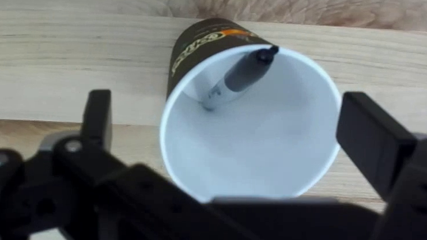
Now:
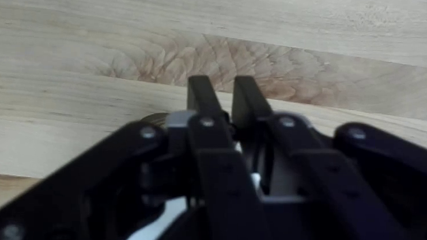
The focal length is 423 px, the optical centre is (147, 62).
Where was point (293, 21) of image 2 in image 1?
out of view
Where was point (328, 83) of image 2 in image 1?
[414, 4]
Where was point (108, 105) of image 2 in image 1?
[167, 46]
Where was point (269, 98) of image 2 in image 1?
[344, 26]
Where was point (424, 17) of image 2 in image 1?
out of view
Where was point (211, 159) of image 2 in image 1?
on the gripper
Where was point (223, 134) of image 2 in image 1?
on the gripper
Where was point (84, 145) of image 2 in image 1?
[145, 89]
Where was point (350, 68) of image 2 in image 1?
out of view
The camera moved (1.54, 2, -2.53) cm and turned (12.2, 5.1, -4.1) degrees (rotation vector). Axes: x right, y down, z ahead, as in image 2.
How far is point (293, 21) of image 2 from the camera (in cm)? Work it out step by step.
Match in image 1: out of view, so can't triangulate
Depth by eye: about 32.5 cm
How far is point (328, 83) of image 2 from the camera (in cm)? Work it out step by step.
Match in image 1: (414, 4)
Lens distortion: small
Without the rotation = (414, 4) rotated by (-12.2, -5.1, 4.1) degrees = (364, 112)
Disparity in x = 364 - 328 = 36 px
Pixels from centre = 364 - 147 = 217 px
Depth = (focal length * move right - pixels from centre * move ahead) / disparity = (423 * 1.54 - 217 * (-2.53)) / 36 = (651.42 - (-549.01)) / 36 = 1200.43 / 36 = 33.3 cm
